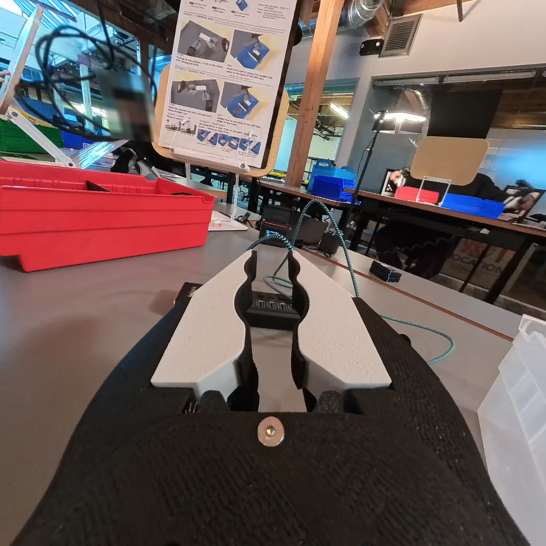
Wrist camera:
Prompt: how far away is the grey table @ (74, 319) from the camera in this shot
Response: about 226 mm

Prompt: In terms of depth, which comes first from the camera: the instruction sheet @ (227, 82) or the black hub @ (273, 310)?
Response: the black hub

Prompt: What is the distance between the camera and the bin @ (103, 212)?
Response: about 306 mm

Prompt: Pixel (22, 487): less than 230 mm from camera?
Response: yes

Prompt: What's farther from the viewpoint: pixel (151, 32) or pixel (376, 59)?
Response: pixel (151, 32)

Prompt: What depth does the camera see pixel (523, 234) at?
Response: about 1212 mm

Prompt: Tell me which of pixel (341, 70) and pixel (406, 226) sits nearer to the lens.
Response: pixel (406, 226)

